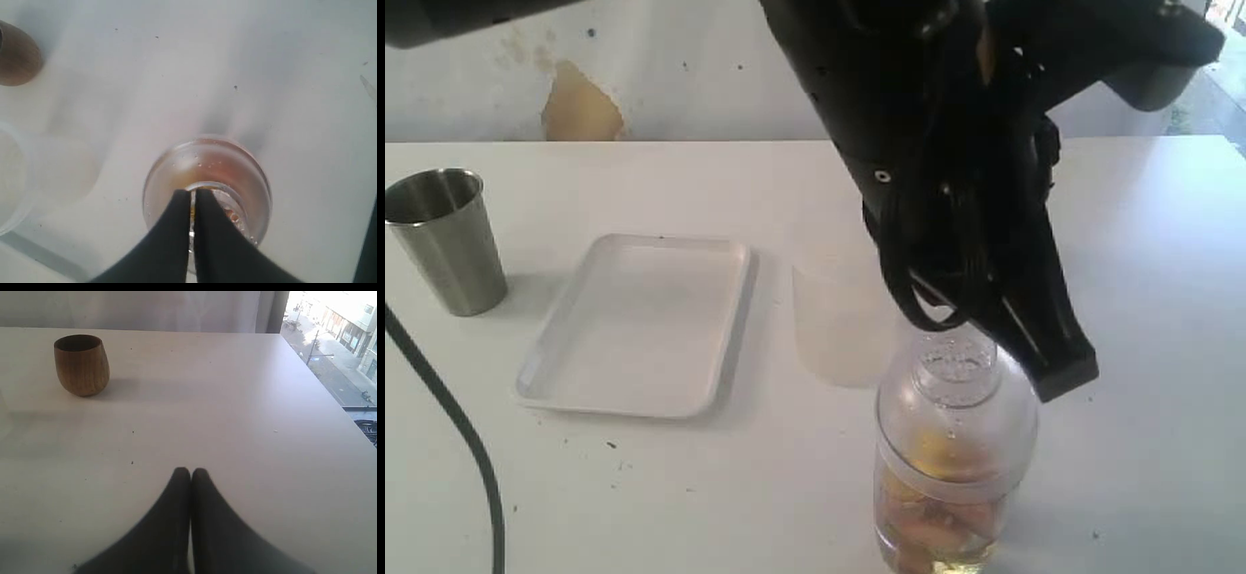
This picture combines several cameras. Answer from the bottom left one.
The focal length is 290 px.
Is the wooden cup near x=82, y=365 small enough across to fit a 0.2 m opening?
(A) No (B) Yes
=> (B) Yes
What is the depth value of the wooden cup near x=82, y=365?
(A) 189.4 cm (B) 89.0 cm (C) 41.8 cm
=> (C) 41.8 cm
